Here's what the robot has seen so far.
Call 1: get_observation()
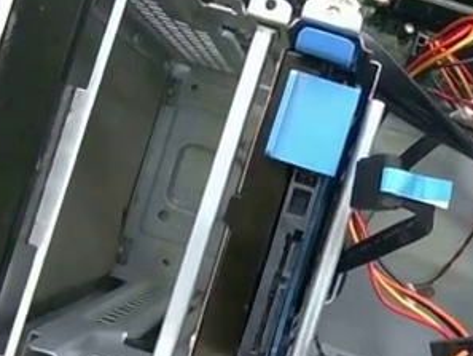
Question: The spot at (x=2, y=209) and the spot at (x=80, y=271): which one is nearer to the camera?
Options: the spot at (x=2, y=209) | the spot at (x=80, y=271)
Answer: the spot at (x=2, y=209)

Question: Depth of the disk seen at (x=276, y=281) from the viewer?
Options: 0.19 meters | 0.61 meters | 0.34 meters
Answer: 0.19 meters

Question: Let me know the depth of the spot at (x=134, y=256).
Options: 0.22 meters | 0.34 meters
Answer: 0.34 meters

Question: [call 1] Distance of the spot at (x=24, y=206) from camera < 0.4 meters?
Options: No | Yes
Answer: Yes

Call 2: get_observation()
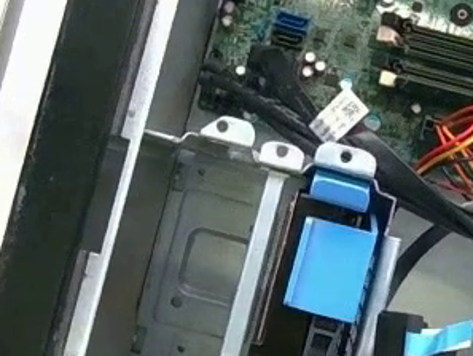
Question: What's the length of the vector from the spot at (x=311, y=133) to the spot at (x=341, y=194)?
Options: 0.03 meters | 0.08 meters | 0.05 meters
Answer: 0.08 meters

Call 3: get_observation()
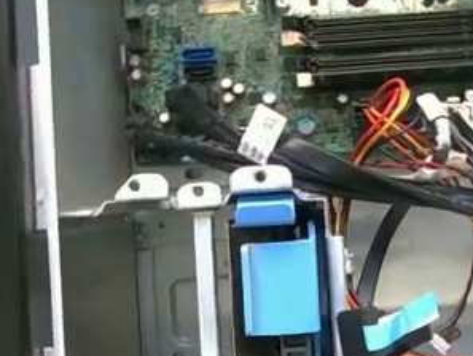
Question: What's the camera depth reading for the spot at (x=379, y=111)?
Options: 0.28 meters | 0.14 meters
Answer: 0.28 meters

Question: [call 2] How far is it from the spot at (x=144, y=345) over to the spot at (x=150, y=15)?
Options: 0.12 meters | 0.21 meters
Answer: 0.21 meters

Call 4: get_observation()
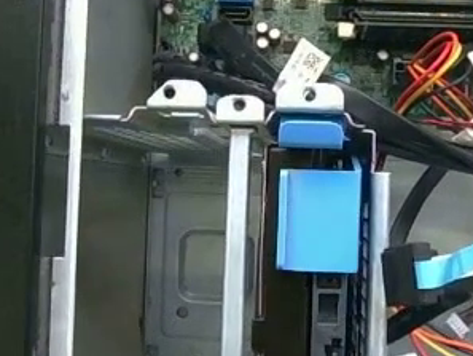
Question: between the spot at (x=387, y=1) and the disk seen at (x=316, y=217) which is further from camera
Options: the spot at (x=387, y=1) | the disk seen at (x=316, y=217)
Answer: the spot at (x=387, y=1)

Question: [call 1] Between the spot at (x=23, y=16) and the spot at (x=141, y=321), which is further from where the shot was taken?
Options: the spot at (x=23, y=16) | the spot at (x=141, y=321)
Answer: the spot at (x=141, y=321)

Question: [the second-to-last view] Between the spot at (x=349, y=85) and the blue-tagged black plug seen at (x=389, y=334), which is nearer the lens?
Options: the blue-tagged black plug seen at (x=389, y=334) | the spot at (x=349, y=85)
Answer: the blue-tagged black plug seen at (x=389, y=334)

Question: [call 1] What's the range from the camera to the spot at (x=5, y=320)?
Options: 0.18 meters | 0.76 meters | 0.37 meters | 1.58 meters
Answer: 0.18 meters

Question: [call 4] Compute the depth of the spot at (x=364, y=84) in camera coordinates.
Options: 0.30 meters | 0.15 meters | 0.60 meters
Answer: 0.30 meters

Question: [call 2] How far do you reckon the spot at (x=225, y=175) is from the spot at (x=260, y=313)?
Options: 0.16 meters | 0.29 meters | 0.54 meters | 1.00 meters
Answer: 0.16 meters

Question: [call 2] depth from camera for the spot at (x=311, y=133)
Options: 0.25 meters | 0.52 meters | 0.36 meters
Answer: 0.25 meters

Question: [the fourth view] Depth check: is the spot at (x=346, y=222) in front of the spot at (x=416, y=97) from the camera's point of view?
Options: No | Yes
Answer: Yes

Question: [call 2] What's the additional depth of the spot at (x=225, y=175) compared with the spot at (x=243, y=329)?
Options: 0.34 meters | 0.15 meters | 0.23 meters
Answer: 0.15 meters

